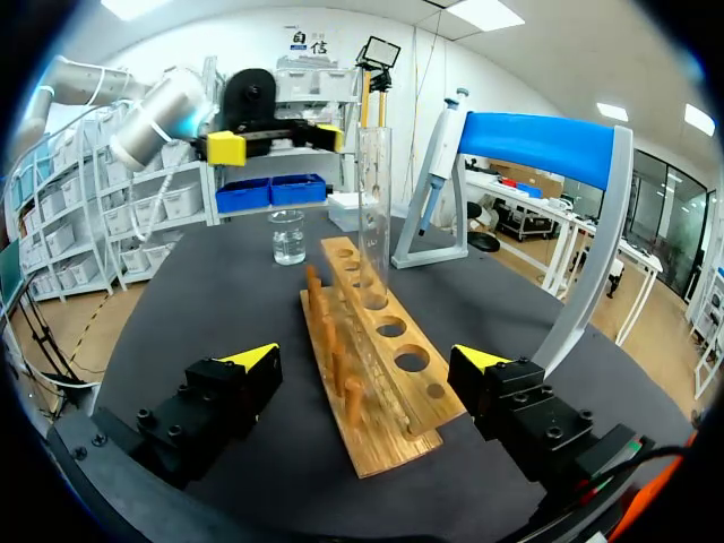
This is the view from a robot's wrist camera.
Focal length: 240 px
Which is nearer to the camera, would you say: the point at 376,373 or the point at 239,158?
point at 239,158
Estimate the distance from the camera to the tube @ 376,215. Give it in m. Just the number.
0.142
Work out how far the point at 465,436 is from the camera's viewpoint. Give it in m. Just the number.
0.150
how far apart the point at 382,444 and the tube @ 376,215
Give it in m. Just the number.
0.161
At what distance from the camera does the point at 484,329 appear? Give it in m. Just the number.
0.270
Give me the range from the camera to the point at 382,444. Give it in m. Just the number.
0.139
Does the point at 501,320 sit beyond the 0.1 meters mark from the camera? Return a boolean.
True
